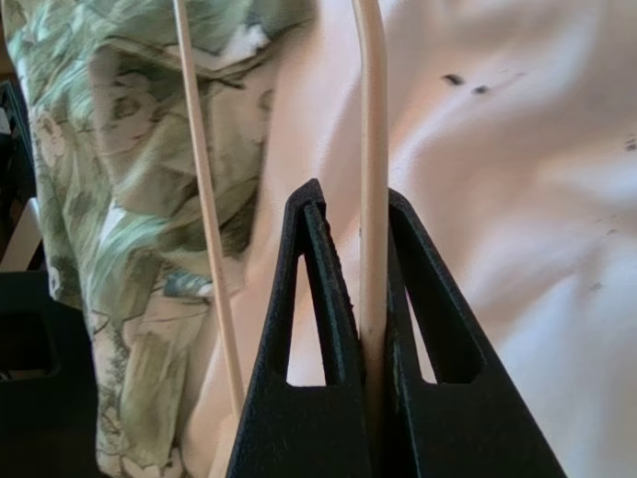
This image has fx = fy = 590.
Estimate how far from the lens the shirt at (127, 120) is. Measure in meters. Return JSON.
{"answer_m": 0.216}
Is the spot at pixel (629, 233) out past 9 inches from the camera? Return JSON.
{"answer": false}
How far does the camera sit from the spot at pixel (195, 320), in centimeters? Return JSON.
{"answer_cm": 29.3}
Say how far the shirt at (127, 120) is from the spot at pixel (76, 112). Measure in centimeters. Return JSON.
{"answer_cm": 15.1}
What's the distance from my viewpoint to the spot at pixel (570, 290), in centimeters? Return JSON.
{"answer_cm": 12.1}
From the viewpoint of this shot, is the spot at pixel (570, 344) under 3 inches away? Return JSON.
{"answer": false}
